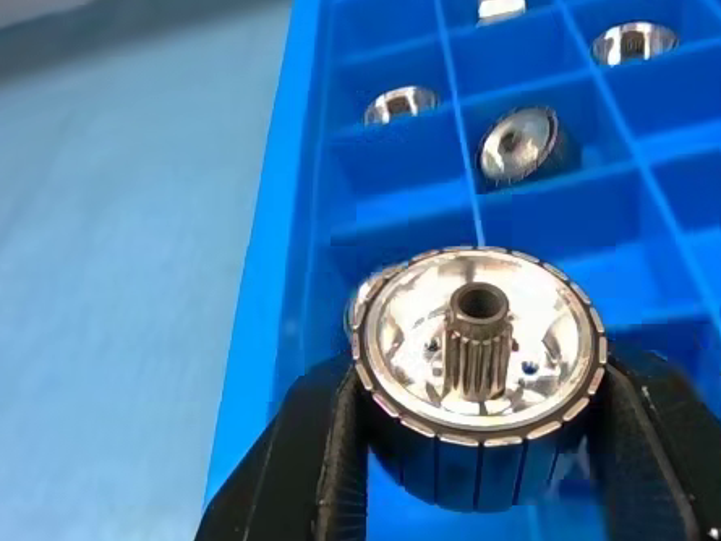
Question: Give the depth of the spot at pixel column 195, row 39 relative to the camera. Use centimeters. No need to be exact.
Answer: 44 cm.

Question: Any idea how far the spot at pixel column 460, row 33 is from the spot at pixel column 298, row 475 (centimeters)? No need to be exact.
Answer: 24 cm.

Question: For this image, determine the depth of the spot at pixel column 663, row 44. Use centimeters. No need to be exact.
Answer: 24 cm.

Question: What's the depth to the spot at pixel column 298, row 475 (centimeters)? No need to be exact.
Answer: 7 cm.

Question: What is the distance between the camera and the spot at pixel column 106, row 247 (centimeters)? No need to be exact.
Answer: 31 cm.

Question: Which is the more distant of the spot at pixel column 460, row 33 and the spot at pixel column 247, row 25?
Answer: The spot at pixel column 247, row 25.

